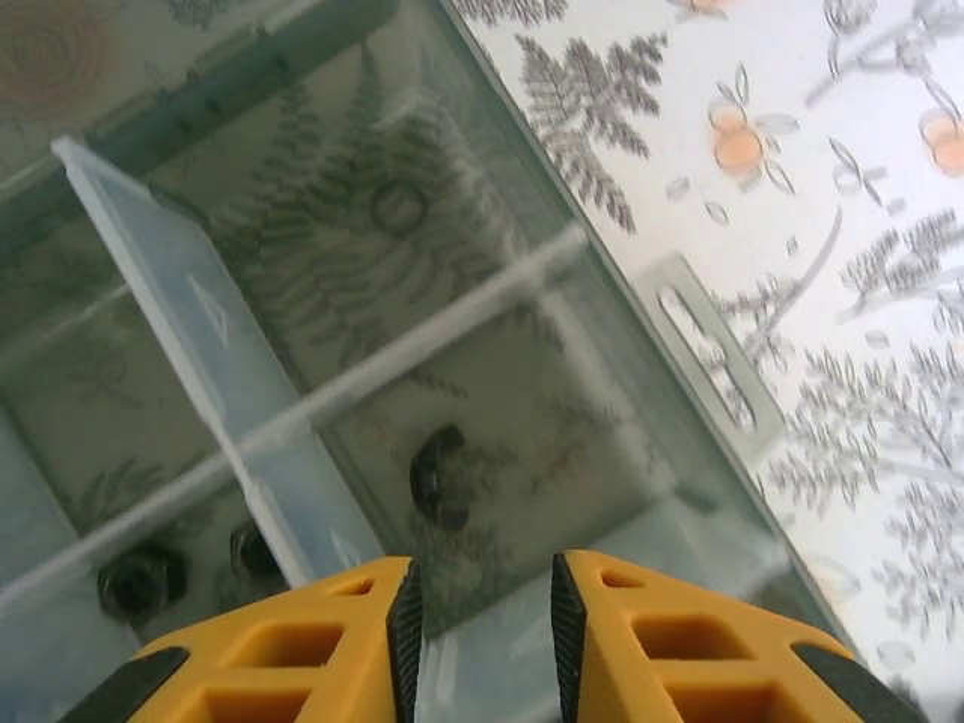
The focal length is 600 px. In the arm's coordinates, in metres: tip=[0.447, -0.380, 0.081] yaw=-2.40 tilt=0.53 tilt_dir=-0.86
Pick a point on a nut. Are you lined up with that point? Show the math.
Nut: pixel (145, 580)
Spot straight below the gripper: (484, 515)
Gap right in the image ~ -0.087 m
Gap up in the image ~ -0.014 m
Image right, in the arm's axes = (cos(yaw), sin(yaw)) = (cos(-2.40), sin(-2.40)) = (-0.737, -0.675)
Image up, in the arm's axes = (-sin(yaw), cos(yaw)) = (0.675, -0.737)
Move = gap right * image right + gap up * image up = -0.087 * (-0.737, -0.675) + (-0.014) * (0.675, -0.737) = (0.055, 0.069) m
Target = tip + move = (0.447, -0.380) + (0.055, 0.069) = (0.502, -0.311) m
Distance to move = sqrt(0.055**2 + 0.069**2) = 0.088 m
Lined up (within 0.02 m)? 0.088 >= 0.02, so no
